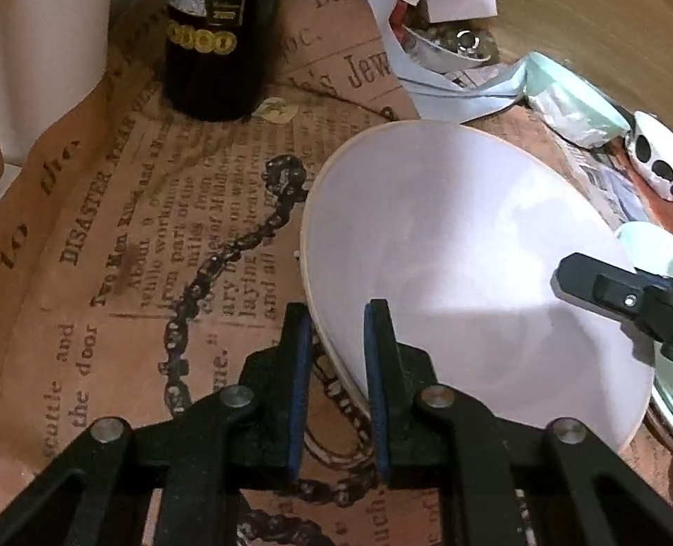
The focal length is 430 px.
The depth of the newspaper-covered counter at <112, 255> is 7.1 in.
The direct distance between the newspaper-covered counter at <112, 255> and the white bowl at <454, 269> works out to 6.3 in.
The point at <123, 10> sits 9.0 in from the camera.
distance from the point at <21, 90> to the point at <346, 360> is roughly 7.2 in
